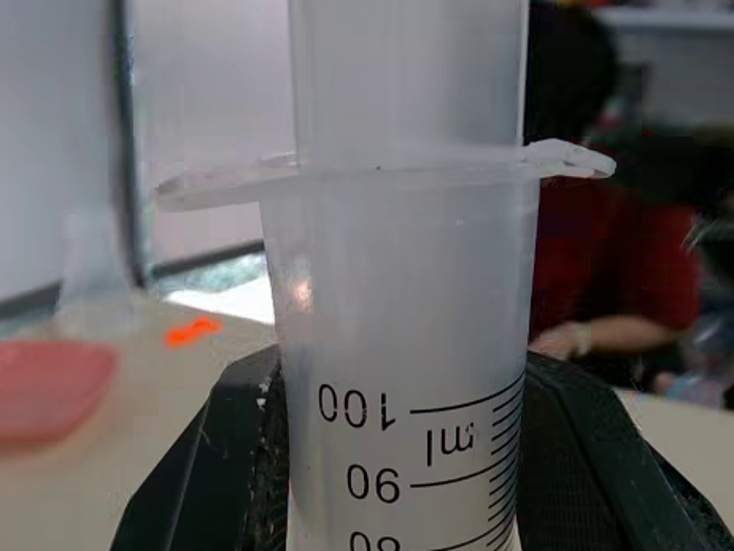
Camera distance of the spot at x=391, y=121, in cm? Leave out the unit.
7.2
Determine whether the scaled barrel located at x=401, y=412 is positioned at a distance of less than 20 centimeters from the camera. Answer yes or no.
yes
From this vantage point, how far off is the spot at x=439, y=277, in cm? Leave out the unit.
7.1
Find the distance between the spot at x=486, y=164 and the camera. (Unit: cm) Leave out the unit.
7.4
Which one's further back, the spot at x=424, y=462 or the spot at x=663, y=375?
spot at x=663, y=375
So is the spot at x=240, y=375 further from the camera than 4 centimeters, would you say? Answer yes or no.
yes
